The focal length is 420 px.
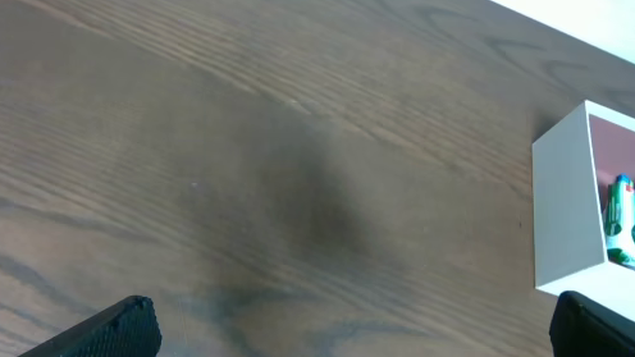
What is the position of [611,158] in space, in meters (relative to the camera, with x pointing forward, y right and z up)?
(0.467, 0.349, 0.024)

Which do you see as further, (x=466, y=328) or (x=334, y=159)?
(x=334, y=159)

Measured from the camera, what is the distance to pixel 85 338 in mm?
77

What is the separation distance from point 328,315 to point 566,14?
0.574 meters

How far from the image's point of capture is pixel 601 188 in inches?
19.07

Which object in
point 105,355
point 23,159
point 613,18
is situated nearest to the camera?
point 105,355

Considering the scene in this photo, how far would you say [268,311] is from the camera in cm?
34.7

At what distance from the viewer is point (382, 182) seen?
1.403ft

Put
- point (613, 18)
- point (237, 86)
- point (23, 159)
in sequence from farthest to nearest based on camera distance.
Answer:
point (613, 18), point (237, 86), point (23, 159)

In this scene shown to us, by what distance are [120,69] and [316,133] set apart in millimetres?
204

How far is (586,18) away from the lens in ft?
1.949

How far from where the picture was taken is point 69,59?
414mm

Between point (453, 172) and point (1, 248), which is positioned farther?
point (453, 172)

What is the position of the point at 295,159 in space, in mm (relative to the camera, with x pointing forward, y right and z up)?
(417, -21, 19)

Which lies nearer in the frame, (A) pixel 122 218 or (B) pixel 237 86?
(A) pixel 122 218

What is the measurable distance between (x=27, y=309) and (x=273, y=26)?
36.4 cm

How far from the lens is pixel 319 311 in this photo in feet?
1.168

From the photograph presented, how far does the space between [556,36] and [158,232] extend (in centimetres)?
62.9

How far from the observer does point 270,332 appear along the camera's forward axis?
0.341m

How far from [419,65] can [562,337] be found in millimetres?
473

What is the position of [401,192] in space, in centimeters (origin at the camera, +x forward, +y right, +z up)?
(42.7, 8.7, -1.4)

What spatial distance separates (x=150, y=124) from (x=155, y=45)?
10.0 centimetres

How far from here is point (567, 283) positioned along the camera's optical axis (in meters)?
0.381
